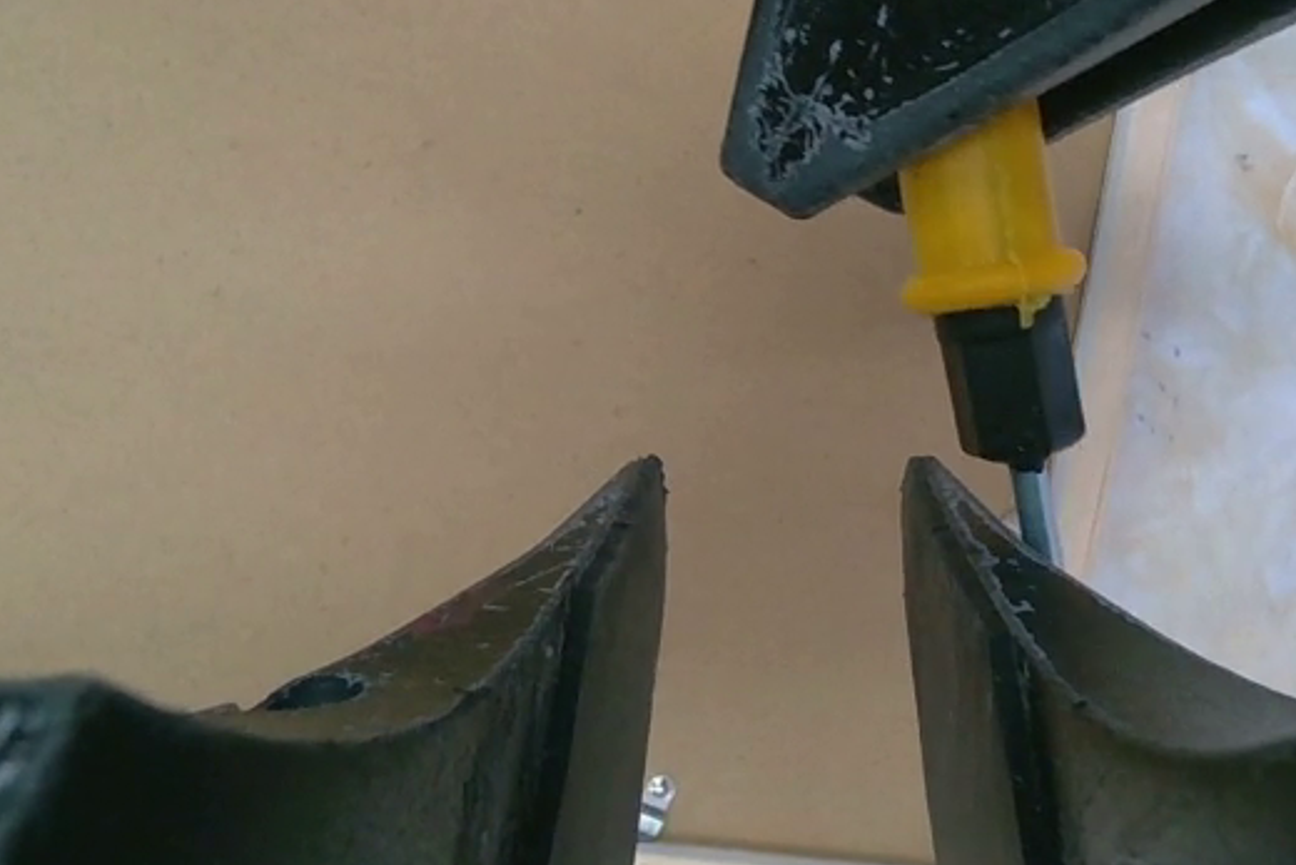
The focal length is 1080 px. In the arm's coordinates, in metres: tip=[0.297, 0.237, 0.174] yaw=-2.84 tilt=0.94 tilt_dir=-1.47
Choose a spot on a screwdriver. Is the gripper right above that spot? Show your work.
Screwdriver: pixel (1000, 270)
Where the gripper would land: (648, 439)
Gap right in the image ≈ 0.009 m
Gap up in the image ≈ 0.025 m
Image right, in the arm's axes = (cos(yaw), sin(yaw)) = (cos(-2.84), sin(-2.84)) = (-0.955, -0.297)
Image up, in the arm's axes = (-sin(yaw), cos(yaw)) = (0.297, -0.955)
Move = gap right * image right + gap up * image up = 0.009 * (-0.955, -0.297) + 0.025 * (0.297, -0.955) = (-0.001, -0.027) m
New position = tip + move = (0.297, 0.237) + (-0.001, -0.027) = (0.296, 0.210) m
Distance to move = sqrt((-0.001)^2 + (-0.027)^2) = 0.027 m
Lined up (within 0.02 m)? 0.027 >= 0.02, so no
